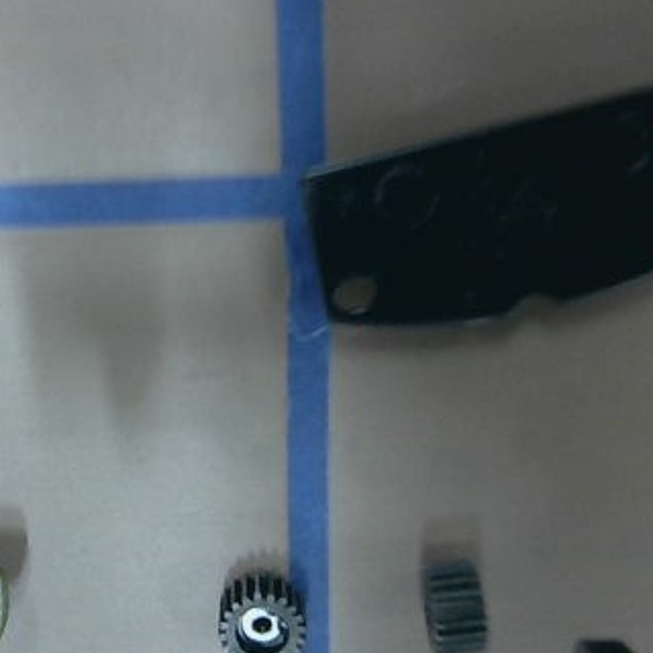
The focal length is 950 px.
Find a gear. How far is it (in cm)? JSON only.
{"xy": [264, 621], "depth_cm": 23.5}
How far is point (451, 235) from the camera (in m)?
0.204
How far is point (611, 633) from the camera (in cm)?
23.9
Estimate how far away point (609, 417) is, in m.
0.224
